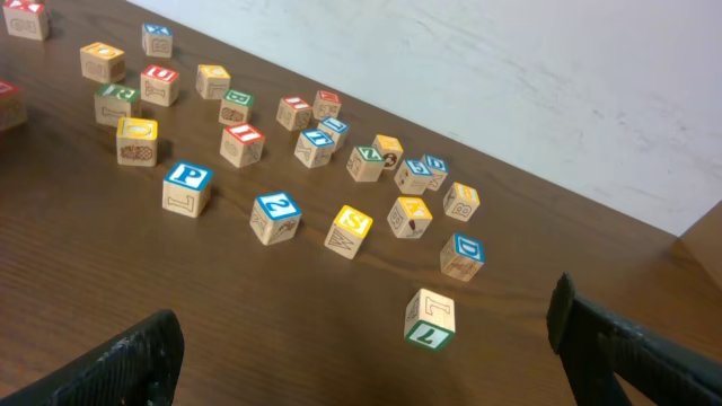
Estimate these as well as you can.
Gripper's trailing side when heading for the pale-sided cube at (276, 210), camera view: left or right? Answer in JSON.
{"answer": "right"}
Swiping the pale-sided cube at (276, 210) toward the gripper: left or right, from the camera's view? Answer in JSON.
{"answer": "right"}
